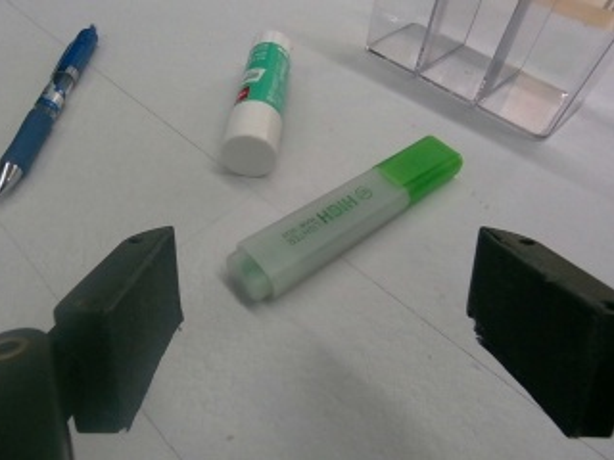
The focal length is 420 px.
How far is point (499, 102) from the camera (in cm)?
22.9
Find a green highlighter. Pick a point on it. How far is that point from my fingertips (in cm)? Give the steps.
Where the fingertips would meet: pixel (320, 253), depth ~ 11.2 cm
Green highlighter: pixel (346, 217), depth ~ 16.9 cm
Ahead = object depth - fingertip depth = 16.9 - 11.2 = 5.7 cm
Right of the fingertips ~ 1.5 cm
Down from the fingertips ~ -1.1 cm
Total distance = sqrt(ahead**2 + right**2 + down**2) = sqrt(5.7**2 + 1.5**2 + (-1.1)**2) = 6.0 cm
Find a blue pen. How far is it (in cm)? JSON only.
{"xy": [47, 94], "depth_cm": 22.0}
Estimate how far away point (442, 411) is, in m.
0.139
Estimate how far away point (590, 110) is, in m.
0.244
